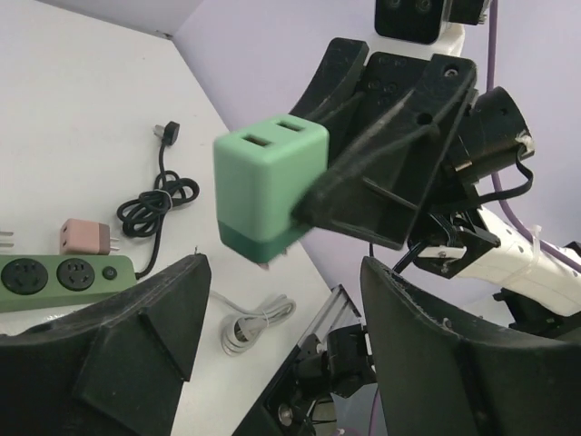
### Would a leftward sideways sweep of the gripper, in the camera's view, be the direction that could clip the green power strip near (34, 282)?
yes

### Measuring how far the green adapter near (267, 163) is from the green power strip, with the tape's end hooked on the green adapter, which way does the tape run across the photo: right or left?
left

### If fog creeps into the image from the bottom edge, which of the green adapter or the green power strip is swallowed first?
the green power strip

### Suppose one were moved onto the camera's line of sight to the other, both keeping their distances. Which of the green power strip or the green adapter would do the blocking?
the green adapter

### A robot ignoring depth compares the image sizes of the green power strip and the green adapter. Would it underestimate or overestimate the true size of the green adapter relative to the green power strip?
overestimate

